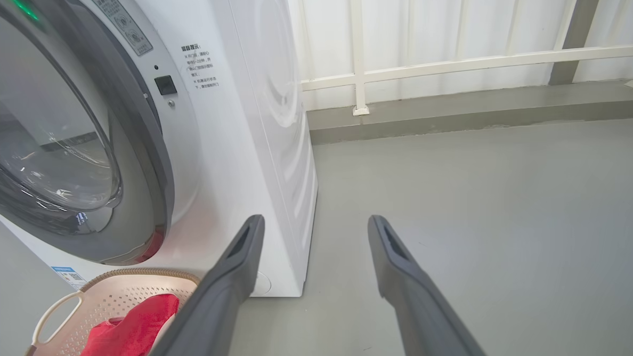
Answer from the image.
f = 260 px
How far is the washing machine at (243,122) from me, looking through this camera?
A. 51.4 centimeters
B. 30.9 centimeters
B
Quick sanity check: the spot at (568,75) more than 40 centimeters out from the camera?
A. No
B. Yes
B
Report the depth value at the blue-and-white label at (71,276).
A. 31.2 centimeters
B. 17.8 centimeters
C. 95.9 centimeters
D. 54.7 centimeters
D
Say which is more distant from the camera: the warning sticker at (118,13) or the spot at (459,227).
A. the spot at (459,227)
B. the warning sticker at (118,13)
A
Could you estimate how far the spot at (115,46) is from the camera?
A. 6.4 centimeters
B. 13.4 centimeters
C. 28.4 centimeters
C
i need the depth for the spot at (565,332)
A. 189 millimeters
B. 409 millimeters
B
